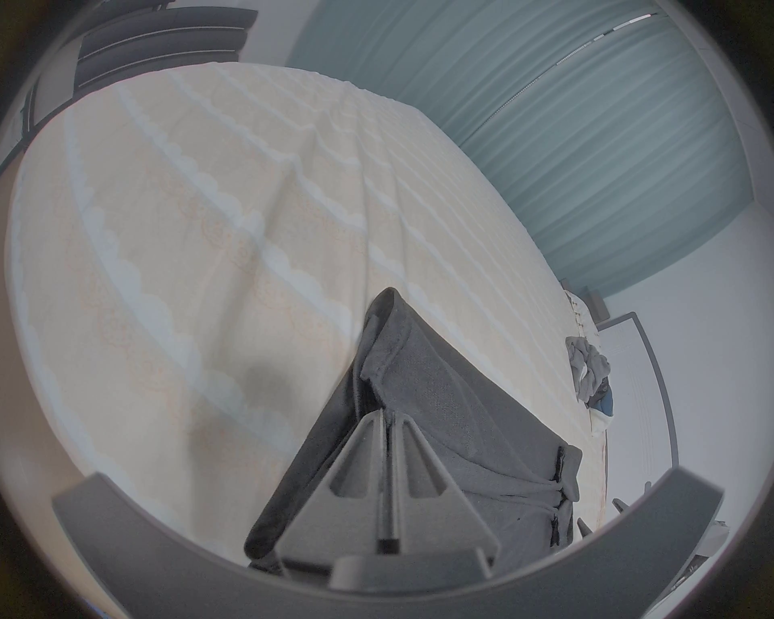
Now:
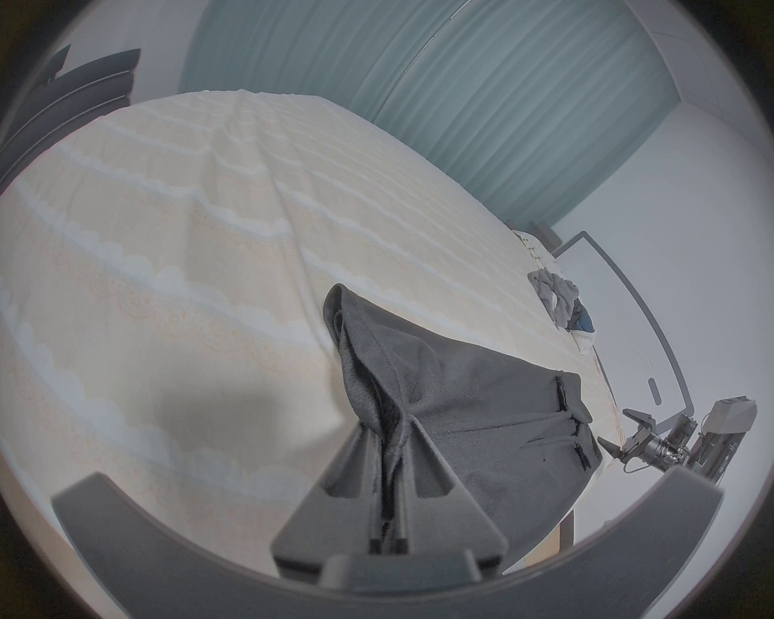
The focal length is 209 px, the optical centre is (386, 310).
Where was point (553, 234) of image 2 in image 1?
[603, 306]
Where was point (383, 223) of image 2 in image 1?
[446, 243]
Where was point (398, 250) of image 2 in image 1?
[453, 272]
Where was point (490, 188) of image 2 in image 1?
[555, 242]
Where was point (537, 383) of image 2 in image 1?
[540, 445]
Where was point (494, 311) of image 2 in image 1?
[523, 360]
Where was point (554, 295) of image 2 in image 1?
[585, 366]
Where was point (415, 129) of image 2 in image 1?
[498, 163]
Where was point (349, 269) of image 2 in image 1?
[406, 274]
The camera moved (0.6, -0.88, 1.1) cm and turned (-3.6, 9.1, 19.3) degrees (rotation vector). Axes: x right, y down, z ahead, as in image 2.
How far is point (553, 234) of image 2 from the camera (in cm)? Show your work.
Match in image 1: (603, 306)
Lens distortion: too large to triangulate
Depth by eye ≈ 140.3 cm
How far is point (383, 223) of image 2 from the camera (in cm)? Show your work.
Match in image 1: (446, 243)
Lens distortion: small
Corrected for the turn = (446, 243) rotated by (3.6, -9.1, -19.3) degrees = (386, 219)
Disparity in y = 219 - 223 = -4 px, too small to triangulate
Depth by eye ≈ 25.5 cm
